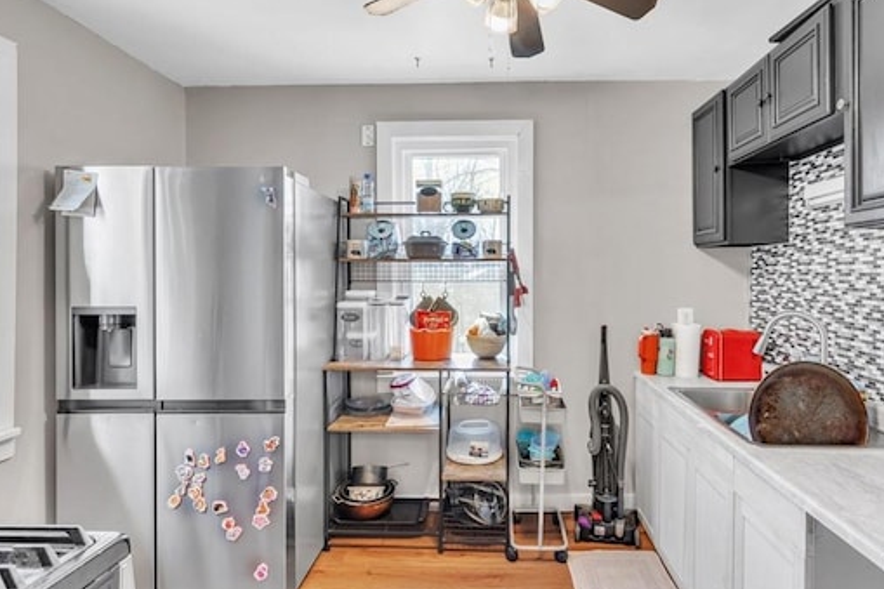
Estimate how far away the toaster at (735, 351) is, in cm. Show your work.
Endpoints: (700, 359), (762, 359)
Actual size ≈ 30.5 cm
Size in pixels = 762 − 700 = 62 px
Focal length ≈ 570 px
Distance from the camera = focal length × actual size / size in pixels = 570 × 30.5 / 62 = 280.4 cm
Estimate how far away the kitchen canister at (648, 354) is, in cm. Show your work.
Endpoints: (649, 328), (646, 375)
Actual size ≈ 24.7 cm
Size in pixels = √((649 − 646)² + (375 − 328)²) = 47 px
Distance from the camera = focal length × actual size / size in pixels = 570 × 24.7 / 47 = 299.6 cm
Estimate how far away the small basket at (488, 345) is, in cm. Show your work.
Endpoints: (467, 343), (505, 343)
Actual size ≈ 19.9 cm
Size in pixels = 505 − 467 = 38 px
Distance from the camera = focal length × actual size / size in pixels = 570 × 19.9 / 38 = 298.5 cm
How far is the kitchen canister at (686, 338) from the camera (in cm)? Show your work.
Endpoints: (687, 307), (687, 379)
Actual size ≈ 37.1 cm
Size in pixels = 379 − 307 = 72 px
Distance from the camera = focal length × actual size / size in pixels = 570 × 37.1 / 72 = 293.7 cm
